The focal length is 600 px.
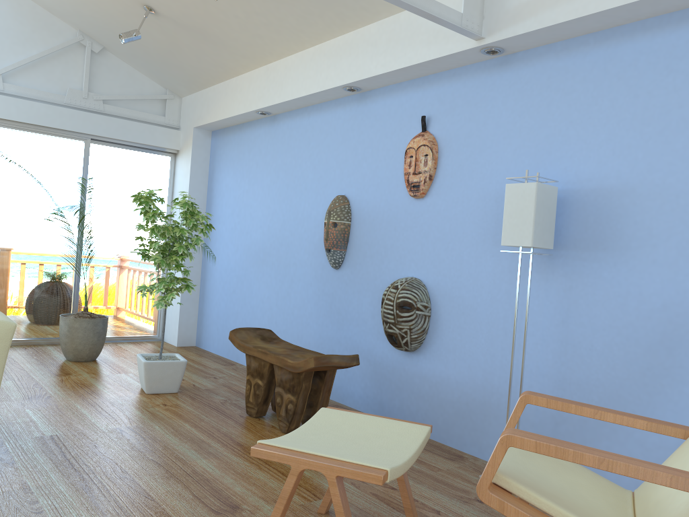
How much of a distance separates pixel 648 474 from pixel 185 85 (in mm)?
5477

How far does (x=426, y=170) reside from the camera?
3.63 metres

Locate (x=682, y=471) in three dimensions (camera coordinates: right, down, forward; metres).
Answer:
(0.84, 0.53, 1.48)

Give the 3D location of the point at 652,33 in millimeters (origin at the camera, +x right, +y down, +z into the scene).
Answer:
(1363, -996, 2642)

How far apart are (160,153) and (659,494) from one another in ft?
18.2

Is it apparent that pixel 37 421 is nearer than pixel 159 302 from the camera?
Yes

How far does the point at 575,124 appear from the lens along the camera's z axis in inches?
115

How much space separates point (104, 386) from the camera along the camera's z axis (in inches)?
165

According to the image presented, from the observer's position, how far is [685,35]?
2532 millimetres

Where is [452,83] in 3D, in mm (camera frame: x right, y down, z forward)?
(643, -1040, 3554)

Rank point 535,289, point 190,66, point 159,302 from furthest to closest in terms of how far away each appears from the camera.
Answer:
point 190,66 → point 159,302 → point 535,289

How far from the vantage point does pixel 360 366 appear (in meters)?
4.07

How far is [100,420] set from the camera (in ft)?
11.1

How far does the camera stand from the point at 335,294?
433cm

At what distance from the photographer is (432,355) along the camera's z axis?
3.55 metres

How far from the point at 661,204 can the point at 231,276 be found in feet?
12.8

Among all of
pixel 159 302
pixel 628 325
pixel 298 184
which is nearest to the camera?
pixel 628 325

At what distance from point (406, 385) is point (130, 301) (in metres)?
3.52

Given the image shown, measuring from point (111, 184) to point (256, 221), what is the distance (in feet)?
5.61

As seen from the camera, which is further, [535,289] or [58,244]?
[58,244]

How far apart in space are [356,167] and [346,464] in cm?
274

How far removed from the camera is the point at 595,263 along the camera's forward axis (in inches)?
110

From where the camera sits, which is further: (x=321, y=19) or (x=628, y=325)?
(x=321, y=19)
